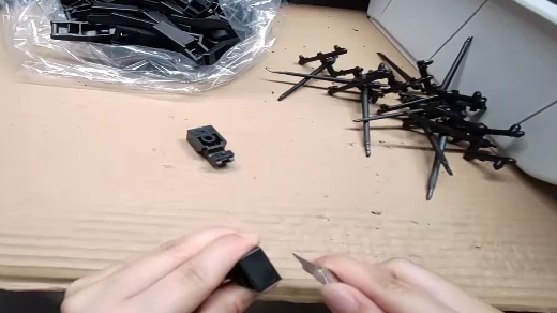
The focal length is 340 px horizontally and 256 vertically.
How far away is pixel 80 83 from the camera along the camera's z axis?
0.24 meters

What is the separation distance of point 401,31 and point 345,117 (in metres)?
0.20

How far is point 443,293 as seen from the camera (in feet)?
0.55

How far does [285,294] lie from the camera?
0.19m

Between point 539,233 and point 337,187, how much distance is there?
13.0 cm

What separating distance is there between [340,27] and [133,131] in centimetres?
32.5

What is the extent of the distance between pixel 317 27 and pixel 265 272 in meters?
0.38

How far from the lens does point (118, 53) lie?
0.777ft

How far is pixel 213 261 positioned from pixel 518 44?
1.001 feet

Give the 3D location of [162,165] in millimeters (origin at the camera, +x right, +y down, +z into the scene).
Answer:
(-77, 8, 215)

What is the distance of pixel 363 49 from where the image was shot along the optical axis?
40.0 centimetres

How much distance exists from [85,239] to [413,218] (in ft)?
0.65

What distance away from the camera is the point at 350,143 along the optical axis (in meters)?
0.28

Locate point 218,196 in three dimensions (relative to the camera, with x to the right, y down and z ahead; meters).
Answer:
(-0.038, 0.032, 0.212)

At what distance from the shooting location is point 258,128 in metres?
0.27

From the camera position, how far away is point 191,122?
9.78 inches

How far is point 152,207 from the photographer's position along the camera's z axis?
7.54 inches

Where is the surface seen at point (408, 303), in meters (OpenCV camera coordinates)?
(0.044, 0.071, 0.150)
